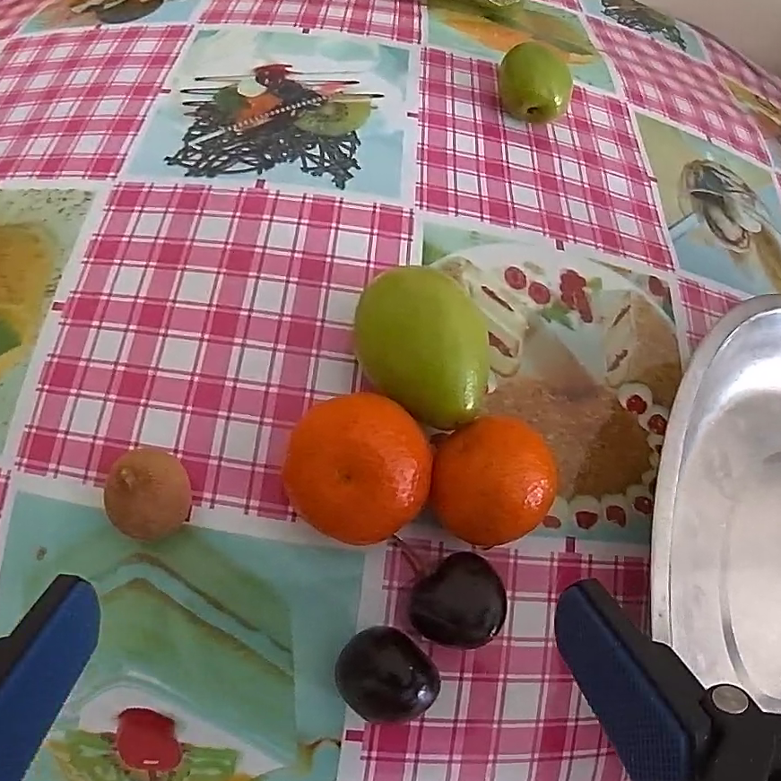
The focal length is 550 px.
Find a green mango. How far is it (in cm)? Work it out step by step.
Location: (421, 343)
Edges: (354, 348), (490, 348)
Apparent span = 490 - 354 = 136 px
Physical span ≈ 3.9 cm
Depth = focal length × physical span / apparent span = 550 × 3.9 / 136 = 15.8 cm
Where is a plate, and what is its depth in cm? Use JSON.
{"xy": [715, 433], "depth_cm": 17.8}
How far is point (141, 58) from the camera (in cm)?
23.1
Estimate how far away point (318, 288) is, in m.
0.190
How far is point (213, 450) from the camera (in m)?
0.168
